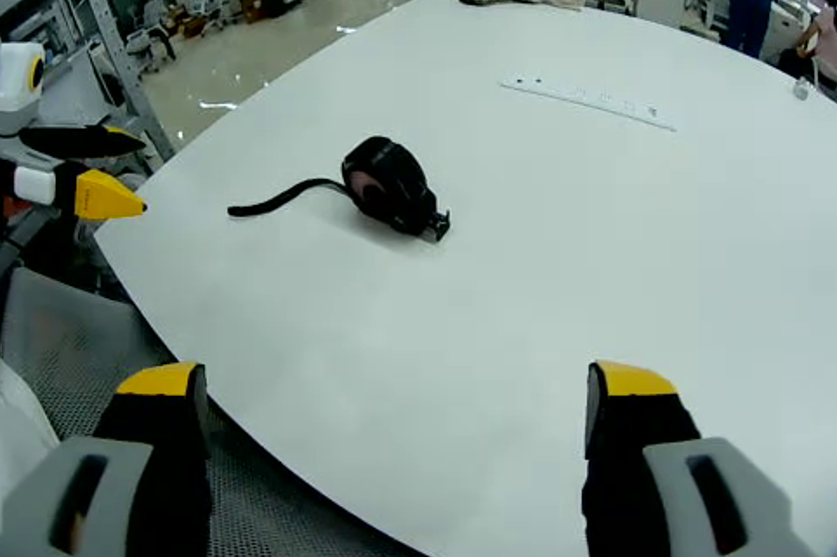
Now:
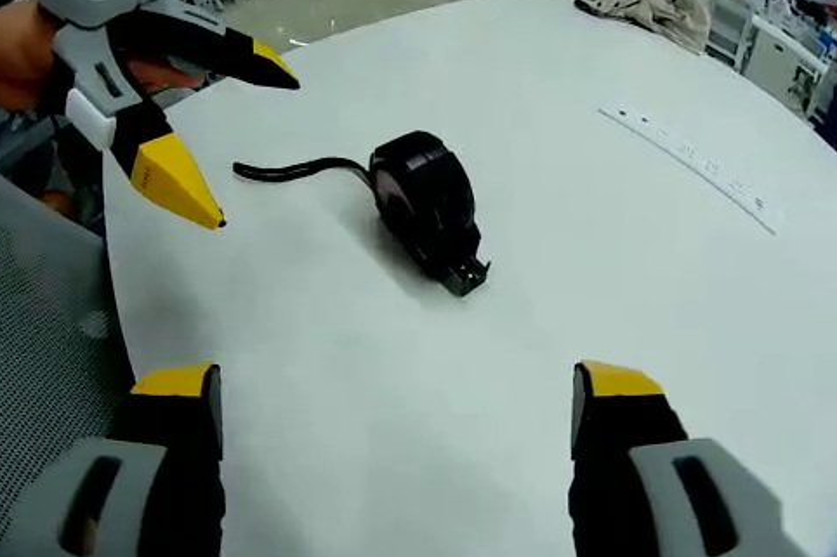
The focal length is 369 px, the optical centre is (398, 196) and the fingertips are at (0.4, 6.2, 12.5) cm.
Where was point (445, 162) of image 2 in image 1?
[396, 150]
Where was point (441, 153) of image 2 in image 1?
[392, 146]
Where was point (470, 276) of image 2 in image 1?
[438, 225]
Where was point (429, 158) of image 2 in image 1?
[385, 151]
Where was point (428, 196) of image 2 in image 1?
[393, 177]
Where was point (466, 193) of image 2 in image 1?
[417, 167]
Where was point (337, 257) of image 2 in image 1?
[335, 247]
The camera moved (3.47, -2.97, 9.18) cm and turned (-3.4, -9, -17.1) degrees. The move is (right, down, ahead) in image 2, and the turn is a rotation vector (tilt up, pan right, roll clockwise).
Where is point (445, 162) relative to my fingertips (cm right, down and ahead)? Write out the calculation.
Same point in image 1: (396, 150)
Lens distortion: small
With the camera's turn undone = (396, 150) rotated by (3.4, 9, 17.1) degrees = (471, 137)
Disparity in x = 471 - 445 = 26 px
Pixels from centre = 471 - 398 = 73 px
Depth = (focal length * move right - pixels from centre * move ahead) / disparity = (369 * 3.47 - 73 * 9.18) / 26 = (1280.43 - 670.14) / 26 = 610.29 / 26 = 23.5 cm
Right of the camera = (x - centre x) * depth / focal length = (445 - 398) * 23.5 / 369 = 3.0 cm
Down from the camera = (y - centre y) * depth / focal length = (162 - 196) * 23.5 / 369 = -2.2 cm
From the fingertips = (right, down, depth) - fingertips = (3.0, -2.2, 23.5) - (0.4, 6.2, 12.5) = (2.6, -8.4, 11.0) cm
Between the fingers? no
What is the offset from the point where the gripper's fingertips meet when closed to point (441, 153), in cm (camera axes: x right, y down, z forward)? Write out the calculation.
Same point in image 1: (392, 146)
Lens distortion: small
With the camera's turn undone = (392, 146) rotated by (3.4, 9, 17.1) degrees = (468, 132)
Disparity in x = 468 - 441 = 27 px
Pixels from centre = 468 - 398 = 70 px
Depth = (focal length * move right - pixels from centre * move ahead) / disparity = (369 * 3.47 - 70 * 9.18) / 27 = (1280.43 - 642.6) / 27 = 637.83 / 27 = 23.6 cm
Right of the camera = (x - centre x) * depth / focal length = (441 - 398) * 23.6 / 369 = 2.8 cm
Down from the camera = (y - centre y) * depth / focal length = (153 - 196) * 23.6 / 369 = -2.8 cm
From the fingertips = (right, down, depth) - fingertips = (2.8, -2.8, 23.6) - (0.4, 6.2, 12.5) = (2.4, -9.0, 11.1) cm
Between the fingers? no
